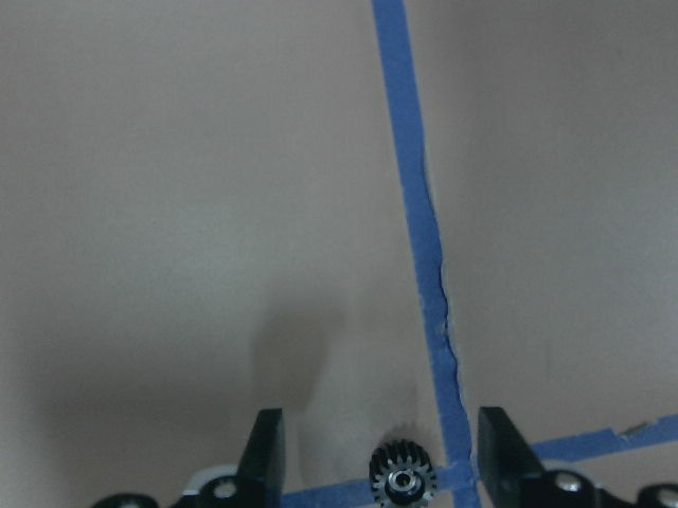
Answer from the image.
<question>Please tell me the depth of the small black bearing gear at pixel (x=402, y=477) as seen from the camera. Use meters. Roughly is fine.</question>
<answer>Approximately 0.16 m.</answer>
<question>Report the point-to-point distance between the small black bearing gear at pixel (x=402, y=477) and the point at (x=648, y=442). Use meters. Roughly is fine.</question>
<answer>Approximately 0.09 m.</answer>
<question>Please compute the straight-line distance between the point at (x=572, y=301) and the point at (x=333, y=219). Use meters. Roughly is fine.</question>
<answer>Approximately 0.09 m.</answer>
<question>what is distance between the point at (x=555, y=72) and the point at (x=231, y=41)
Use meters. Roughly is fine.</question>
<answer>Approximately 0.10 m.</answer>
